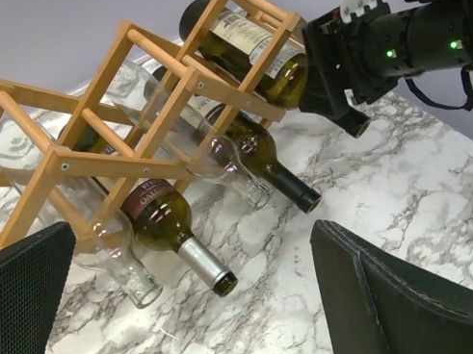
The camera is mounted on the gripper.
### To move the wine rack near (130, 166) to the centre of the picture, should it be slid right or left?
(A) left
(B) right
B

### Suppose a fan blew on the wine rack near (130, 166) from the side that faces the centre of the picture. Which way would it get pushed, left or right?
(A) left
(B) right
A

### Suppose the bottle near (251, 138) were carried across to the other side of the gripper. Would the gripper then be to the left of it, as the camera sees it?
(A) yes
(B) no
B

